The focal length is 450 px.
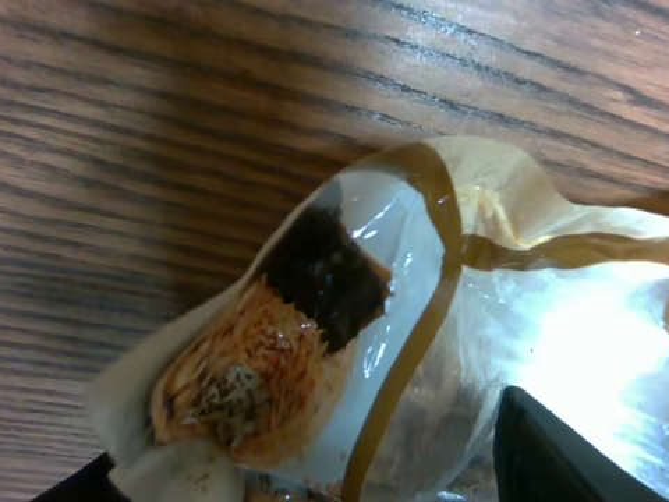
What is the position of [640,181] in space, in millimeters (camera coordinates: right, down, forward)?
(62, -14, 89)

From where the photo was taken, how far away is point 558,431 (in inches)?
2.71

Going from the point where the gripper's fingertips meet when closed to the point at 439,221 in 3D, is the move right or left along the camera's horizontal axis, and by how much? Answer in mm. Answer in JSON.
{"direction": "right", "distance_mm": 18}

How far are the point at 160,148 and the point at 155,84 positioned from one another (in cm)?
1.1

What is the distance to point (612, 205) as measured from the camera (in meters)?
0.090

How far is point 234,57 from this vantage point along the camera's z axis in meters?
0.077

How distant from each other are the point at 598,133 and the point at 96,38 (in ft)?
0.300

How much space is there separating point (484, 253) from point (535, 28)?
0.135 feet

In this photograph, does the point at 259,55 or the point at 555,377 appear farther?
the point at 555,377

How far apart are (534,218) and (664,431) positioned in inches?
2.79

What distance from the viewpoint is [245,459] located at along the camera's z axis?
0.075m

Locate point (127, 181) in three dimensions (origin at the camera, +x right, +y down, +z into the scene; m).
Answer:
(-0.038, -0.013, 0.083)

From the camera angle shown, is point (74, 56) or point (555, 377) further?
point (555, 377)

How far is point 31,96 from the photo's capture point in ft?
0.254

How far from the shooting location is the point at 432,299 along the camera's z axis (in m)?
0.088

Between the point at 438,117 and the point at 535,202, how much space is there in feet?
0.083

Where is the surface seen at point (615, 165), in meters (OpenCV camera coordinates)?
(0.056, -0.017, 0.087)

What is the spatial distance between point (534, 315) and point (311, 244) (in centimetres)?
4.8

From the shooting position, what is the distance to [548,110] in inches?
3.28

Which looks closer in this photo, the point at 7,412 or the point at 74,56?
the point at 74,56

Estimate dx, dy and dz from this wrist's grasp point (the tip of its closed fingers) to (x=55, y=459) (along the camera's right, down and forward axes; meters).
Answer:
(-0.065, 0.013, 0.008)

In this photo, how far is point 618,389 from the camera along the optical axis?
0.103m

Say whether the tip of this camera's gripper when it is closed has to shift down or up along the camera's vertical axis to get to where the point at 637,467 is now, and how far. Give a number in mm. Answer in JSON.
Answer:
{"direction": "down", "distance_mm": 21}

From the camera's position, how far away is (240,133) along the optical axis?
0.268 ft

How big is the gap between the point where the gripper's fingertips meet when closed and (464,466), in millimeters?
29
